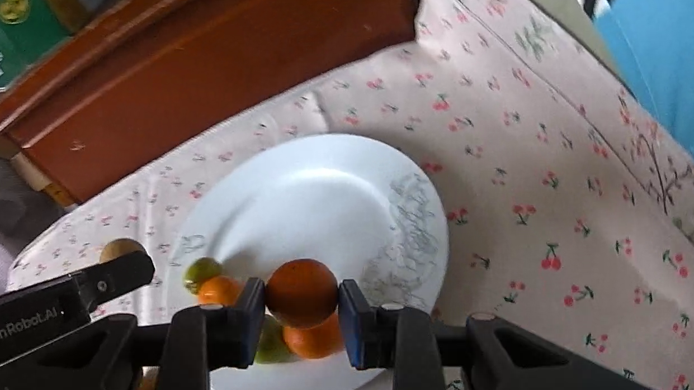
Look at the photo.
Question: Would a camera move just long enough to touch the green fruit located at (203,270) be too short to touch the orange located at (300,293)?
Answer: No.

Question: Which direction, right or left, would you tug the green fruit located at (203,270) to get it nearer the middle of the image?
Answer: Right.

